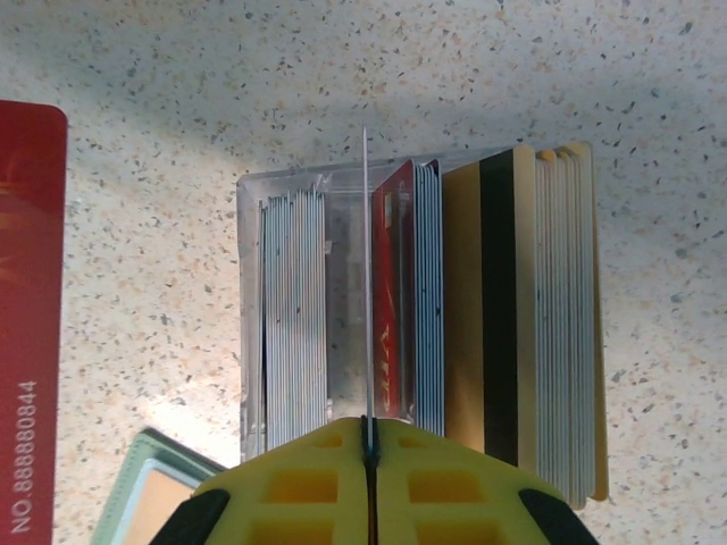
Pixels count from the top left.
Find the depth of the spot at column 667, row 329.
168mm.
The spot at column 228, row 419 vs the spot at column 477, row 463: how much deeper into the scene is the first?
130mm.
Distance of the spot at column 140, row 74 from the lens?
208mm.
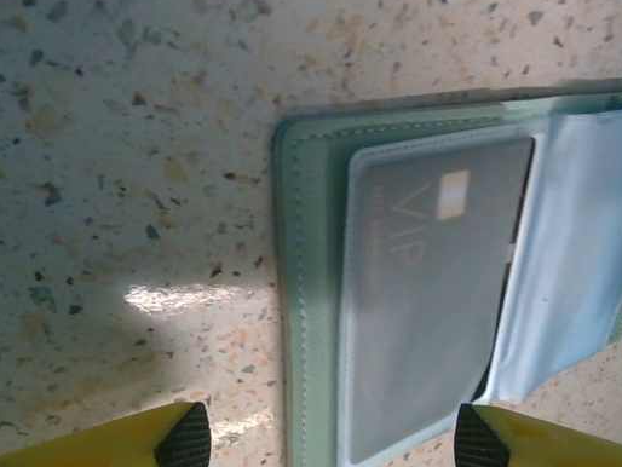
Find the depth of the spot at column 56, row 269.
80mm.
The spot at column 481, row 370 vs the spot at column 56, row 23: how much deeper into the scene is the first?
78mm.
Distance of the spot at column 29, row 340 from the lens?
82mm.
